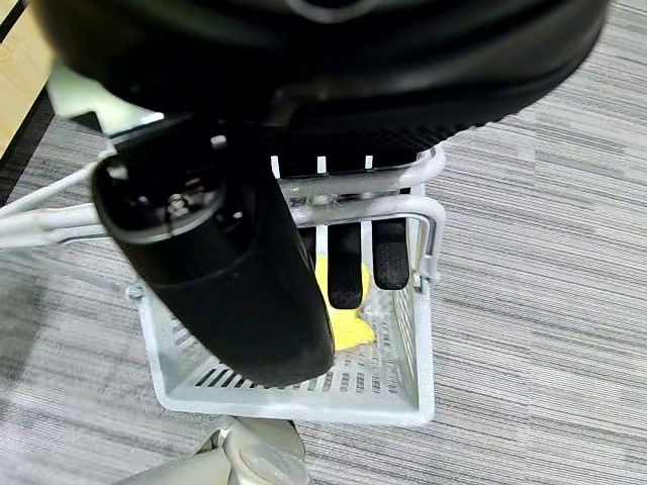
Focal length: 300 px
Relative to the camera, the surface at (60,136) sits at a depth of 27.0 in.
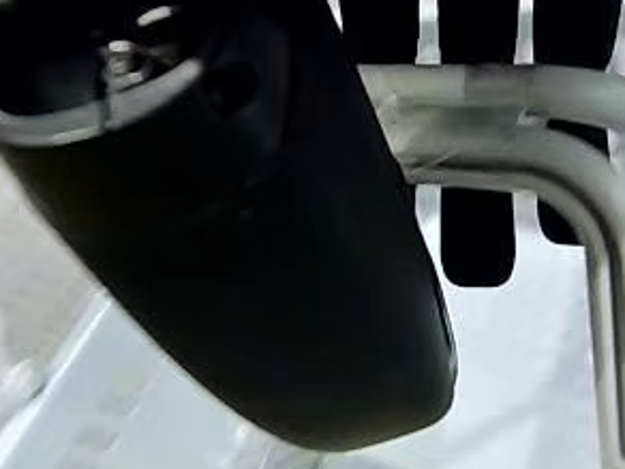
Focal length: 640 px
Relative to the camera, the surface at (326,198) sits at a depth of 2.4 in.
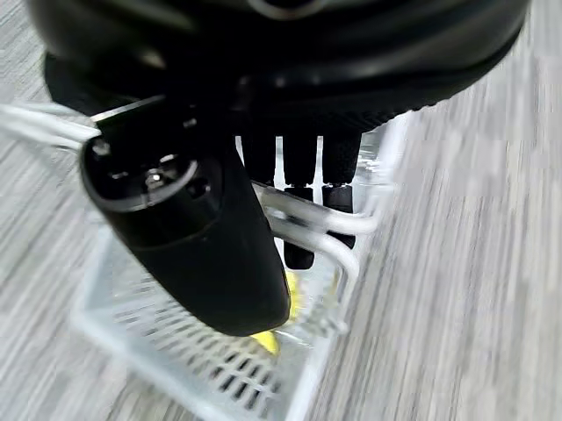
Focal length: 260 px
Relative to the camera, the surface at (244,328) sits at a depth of 3.1 in.
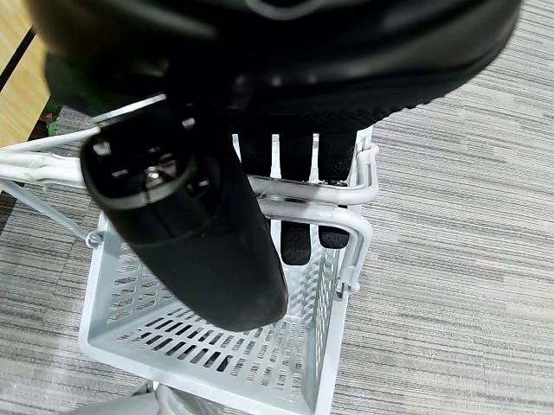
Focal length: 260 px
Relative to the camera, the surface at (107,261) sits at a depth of 10.9 in.
